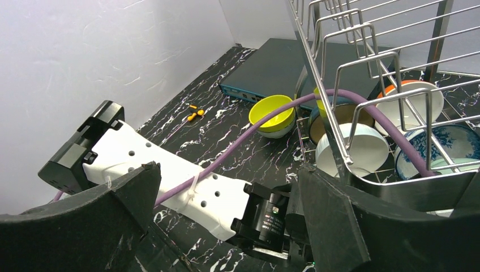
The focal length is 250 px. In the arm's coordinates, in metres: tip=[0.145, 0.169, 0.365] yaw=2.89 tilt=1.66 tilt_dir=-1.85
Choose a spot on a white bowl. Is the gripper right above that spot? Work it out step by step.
White bowl: at (369, 150)
Going straight down, the gripper lands at: (285, 260)
Gap right in the picture: about 0.154 m
Gap up in the picture: about 0.187 m
Picture right, in the arm's axes = (cos(yaw), sin(yaw)) = (cos(2.89), sin(2.89)) = (-0.969, 0.249)
Picture up, in the arm's axes = (-sin(yaw), cos(yaw)) = (-0.249, -0.969)
Move = gap right * picture right + gap up * picture up = 0.154 * (-0.969, 0.249) + 0.187 * (-0.249, -0.969) = (-0.196, -0.143) m
Goal = tip + move = (0.145, 0.169) + (-0.196, -0.143) = (-0.051, 0.026) m
Distance to move = sqrt((-0.196)^2 + (-0.143)^2) = 0.243 m
Lined up (within 0.02 m)? 0.243 >= 0.02, so no
